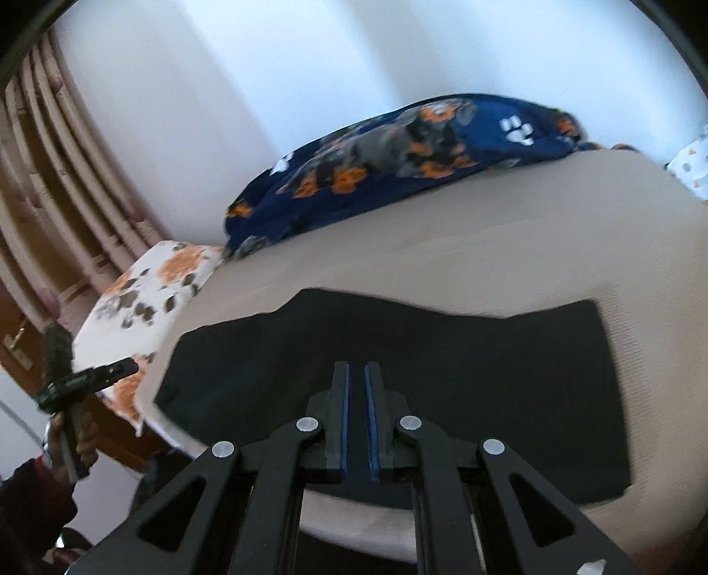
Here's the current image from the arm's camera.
What's the depth to the white floral pillow at [146, 301]? Report lengths in cm.
=> About 64.6 cm.
How far is point [419, 359] from me, looking through this camera? Report lengths in cm.
=> About 22.9 cm from the camera.
Is point [153, 281] in front of point [314, 128], as seen from the camera? True or false?
=> False
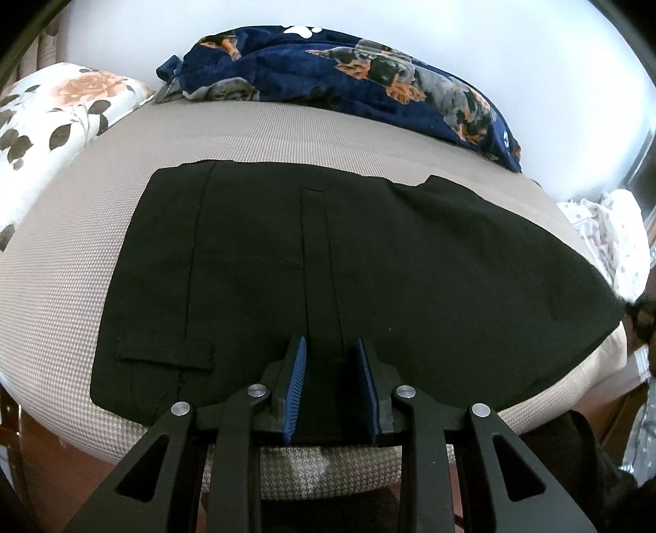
What's the depth to the black pants at [369, 262]? Report lengths in cm.
=> About 15.2 cm.
How far is point [247, 189] from me, looking through this camera? Report lengths in cm.
=> About 15.8 cm from the camera.
Is the beige bed at [254, 131] in front of point [429, 325], as seen from the camera? True or false?
=> False
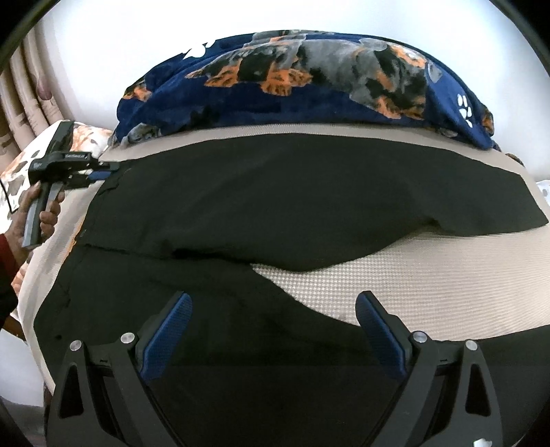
What's the depth to the beige bed at [430, 275]? Report lengths in cm.
=> About 14.7 cm.
How far is the navy dog-print blanket at [309, 86] from me, looking through this camera? Report lengths in cm.
=> About 25.6 cm from the camera.
Is point [375, 371] in front of point [392, 271], as seen from the camera? True or false?
=> True
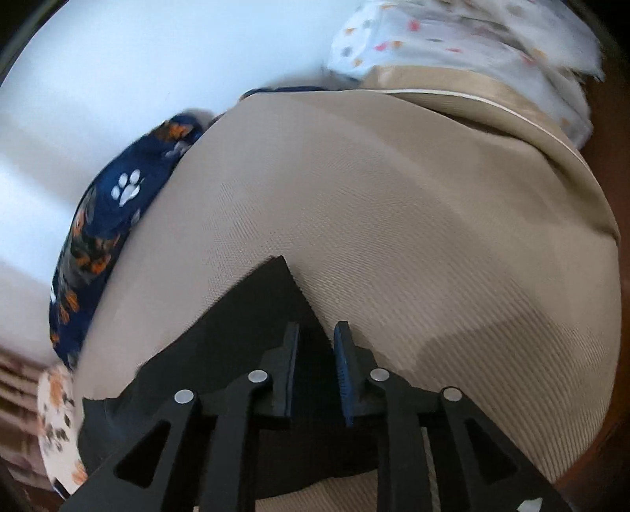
What's the depth to point [427, 406]? Report lengths in cm.
=> About 6.1 cm.
How far is point [272, 422] from me, looking through this camera? Report lengths in cm.
=> About 6.1 cm from the camera.
Is point [507, 351] in front of the mattress at [394, 197], as seen from the camera? True or false?
=> True
